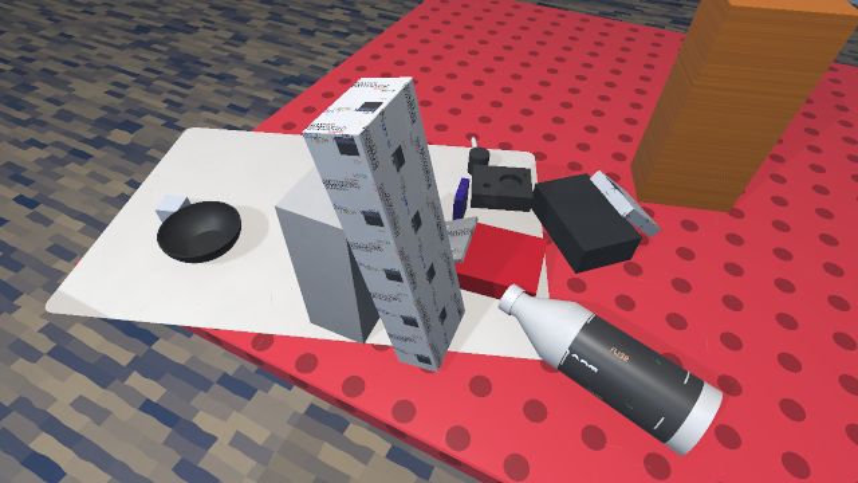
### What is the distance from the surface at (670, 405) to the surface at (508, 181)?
13.4 inches

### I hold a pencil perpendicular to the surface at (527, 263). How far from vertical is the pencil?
0 degrees

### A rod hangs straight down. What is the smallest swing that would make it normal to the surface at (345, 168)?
90 degrees

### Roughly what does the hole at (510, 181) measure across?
1.2 inches

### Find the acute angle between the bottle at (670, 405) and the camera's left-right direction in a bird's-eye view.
41 degrees

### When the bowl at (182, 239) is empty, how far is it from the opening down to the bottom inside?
1.2 inches

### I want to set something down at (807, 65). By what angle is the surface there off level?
90 degrees

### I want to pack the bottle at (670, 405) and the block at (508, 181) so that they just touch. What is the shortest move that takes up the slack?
6.0 inches

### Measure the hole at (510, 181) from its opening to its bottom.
0.3 inches

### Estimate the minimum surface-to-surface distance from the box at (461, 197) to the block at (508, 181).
0.2 inches

